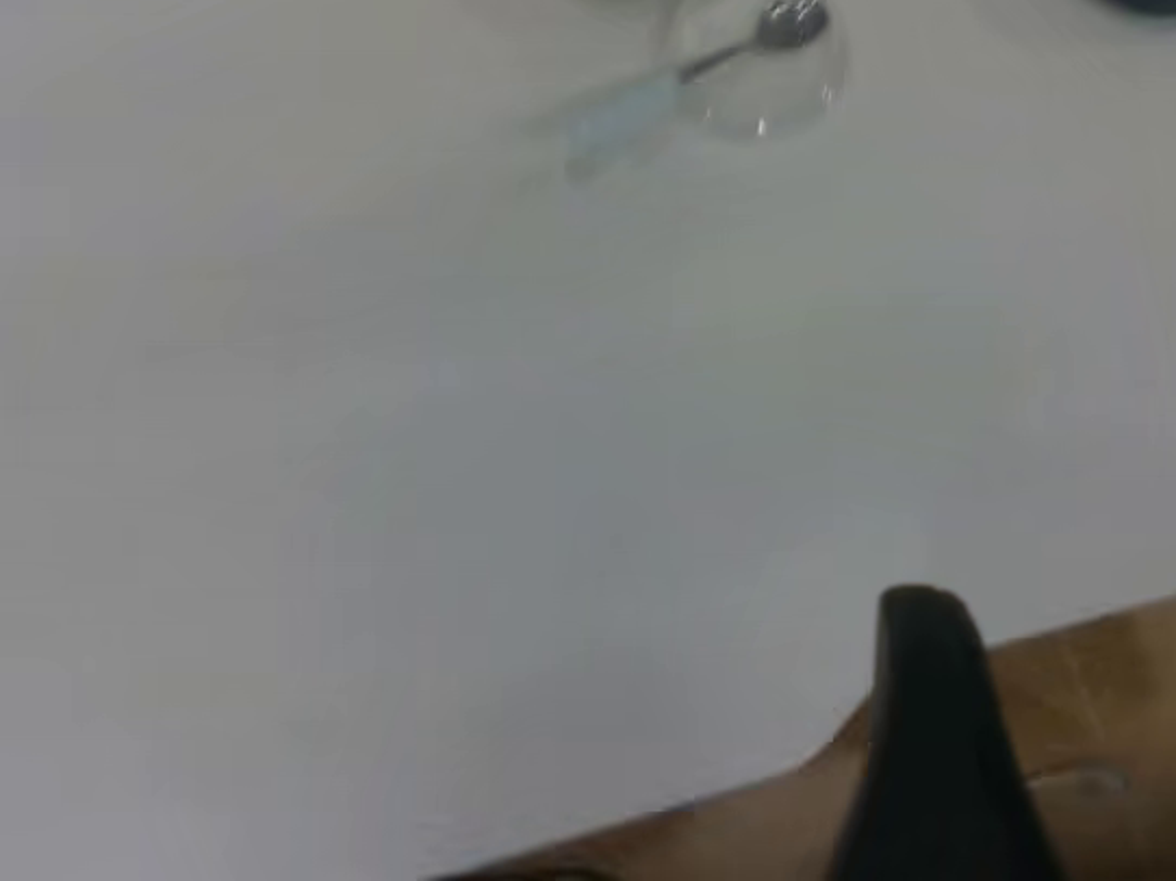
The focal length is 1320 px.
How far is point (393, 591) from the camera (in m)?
0.550
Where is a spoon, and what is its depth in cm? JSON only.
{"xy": [793, 18], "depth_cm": 62.3}
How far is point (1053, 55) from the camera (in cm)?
62.0
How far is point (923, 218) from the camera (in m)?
0.599
